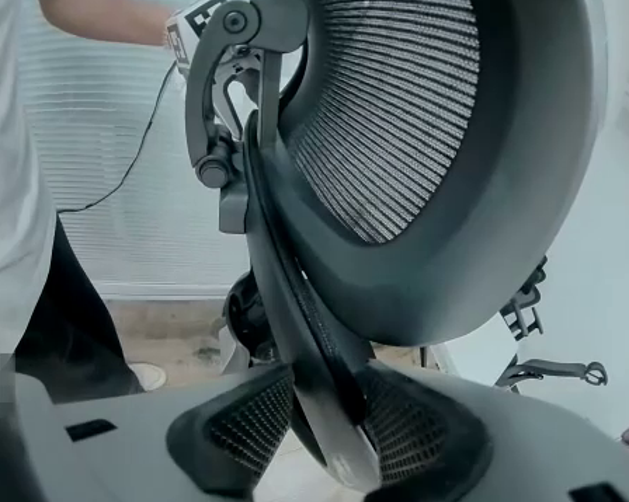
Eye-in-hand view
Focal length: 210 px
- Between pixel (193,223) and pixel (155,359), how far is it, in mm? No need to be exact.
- 652 mm.
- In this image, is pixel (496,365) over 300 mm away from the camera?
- Yep.
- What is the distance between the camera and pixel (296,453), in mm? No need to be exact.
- 748 mm.
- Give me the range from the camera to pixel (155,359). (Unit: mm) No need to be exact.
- 787 mm.
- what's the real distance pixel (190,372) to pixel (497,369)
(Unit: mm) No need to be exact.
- 1257 mm.
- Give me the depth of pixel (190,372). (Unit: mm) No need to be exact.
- 826 mm.
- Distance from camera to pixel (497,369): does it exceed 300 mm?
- Yep.
